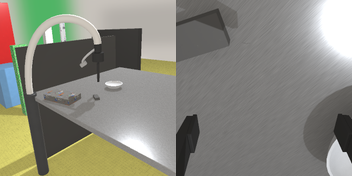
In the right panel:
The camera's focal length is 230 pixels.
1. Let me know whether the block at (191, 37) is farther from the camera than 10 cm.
Yes
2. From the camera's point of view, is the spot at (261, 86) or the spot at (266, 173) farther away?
The spot at (266, 173)
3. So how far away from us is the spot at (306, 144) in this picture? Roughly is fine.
29 cm
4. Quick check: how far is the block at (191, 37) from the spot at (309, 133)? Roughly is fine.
18 cm
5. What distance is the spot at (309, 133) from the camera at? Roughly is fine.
28 cm
